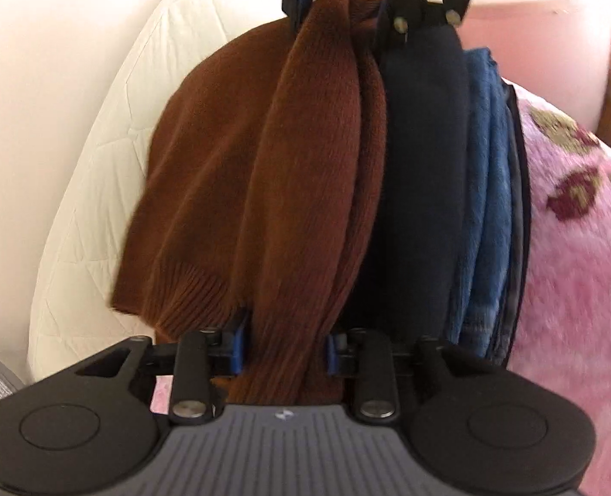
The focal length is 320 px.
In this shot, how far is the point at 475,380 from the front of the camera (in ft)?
0.22

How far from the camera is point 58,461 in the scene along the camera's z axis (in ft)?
0.12

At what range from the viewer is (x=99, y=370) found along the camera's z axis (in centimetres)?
7.5

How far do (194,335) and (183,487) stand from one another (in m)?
0.06

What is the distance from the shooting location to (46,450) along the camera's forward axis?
39 millimetres

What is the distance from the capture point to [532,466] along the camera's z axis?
0.04 metres

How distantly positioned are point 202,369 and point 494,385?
0.242 ft

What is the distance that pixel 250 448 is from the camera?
0.05 meters

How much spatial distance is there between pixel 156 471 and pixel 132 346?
54 millimetres

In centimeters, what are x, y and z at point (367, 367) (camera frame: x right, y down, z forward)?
(1.7, 3.2, 8.2)

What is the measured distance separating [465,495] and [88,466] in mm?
65

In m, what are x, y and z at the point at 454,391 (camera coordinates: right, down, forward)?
(0.034, 0.032, 0.064)

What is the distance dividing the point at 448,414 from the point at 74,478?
0.239 ft

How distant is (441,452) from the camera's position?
0.157ft

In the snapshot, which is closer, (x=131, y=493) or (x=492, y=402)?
(x=131, y=493)

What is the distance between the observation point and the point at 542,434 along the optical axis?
46 mm

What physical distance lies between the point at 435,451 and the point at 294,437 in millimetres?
26

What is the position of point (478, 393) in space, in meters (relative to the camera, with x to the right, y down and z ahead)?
(0.039, 0.032, 0.062)

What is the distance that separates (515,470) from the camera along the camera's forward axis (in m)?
0.04
